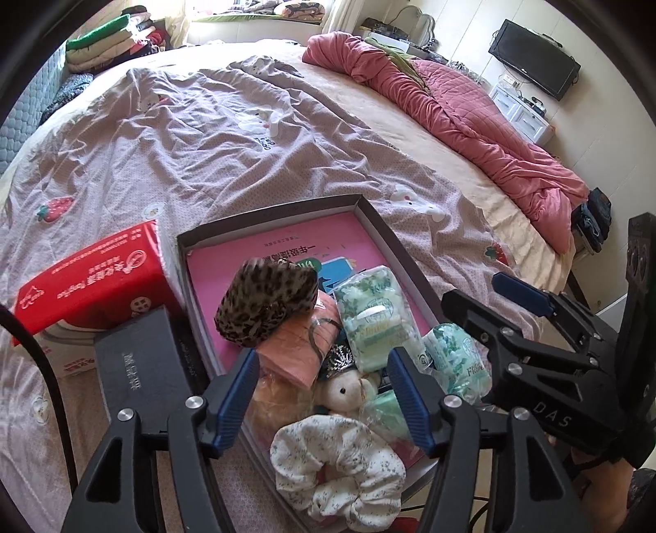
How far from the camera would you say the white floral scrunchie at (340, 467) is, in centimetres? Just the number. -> 13.1
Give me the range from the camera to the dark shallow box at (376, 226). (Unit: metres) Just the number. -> 0.294
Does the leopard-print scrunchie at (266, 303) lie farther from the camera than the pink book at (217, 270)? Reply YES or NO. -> NO.
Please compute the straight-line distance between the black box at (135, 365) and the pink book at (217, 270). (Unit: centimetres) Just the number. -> 12.3
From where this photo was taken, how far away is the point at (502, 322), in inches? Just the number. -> 4.2
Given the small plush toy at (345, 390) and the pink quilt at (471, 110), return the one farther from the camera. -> pink quilt
